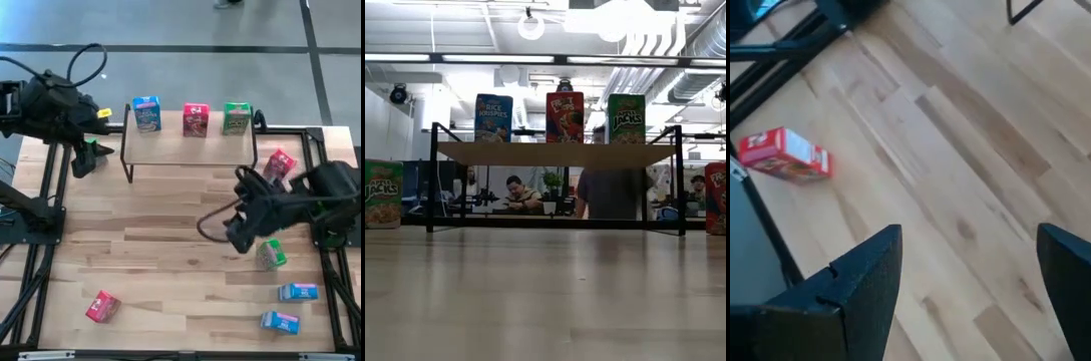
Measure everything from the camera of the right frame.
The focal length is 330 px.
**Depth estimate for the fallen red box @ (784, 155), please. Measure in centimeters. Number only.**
44.9

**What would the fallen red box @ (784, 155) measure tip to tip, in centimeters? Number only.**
13.9

